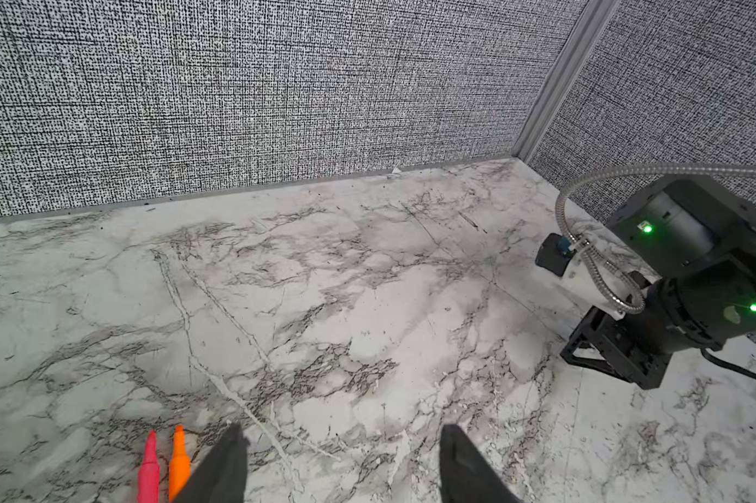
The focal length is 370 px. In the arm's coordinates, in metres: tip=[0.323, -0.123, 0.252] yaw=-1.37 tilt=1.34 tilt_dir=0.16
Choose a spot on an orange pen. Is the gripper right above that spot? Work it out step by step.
Orange pen: at (179, 462)
Where the gripper would land: below the image
Gap right in the image ≈ -0.080 m
Gap up in the image ≈ 0.068 m
Image right, in the arm's axes = (cos(yaw), sin(yaw)) = (cos(-1.37), sin(-1.37)) = (0.199, -0.980)
Image up, in the arm's axes = (-sin(yaw), cos(yaw)) = (0.980, 0.199)
Move = gap right × image right + gap up × image up = -0.080 × (0.199, -0.980) + 0.068 × (0.980, 0.199) = (0.051, 0.092) m
Target = tip + move = (0.323, -0.123) + (0.051, 0.092) = (0.374, -0.031) m
Length of the move = √(0.051² + 0.092²) = 0.105 m
Lined up (within 0.02 m)? 0.105 ≥ 0.02, so no
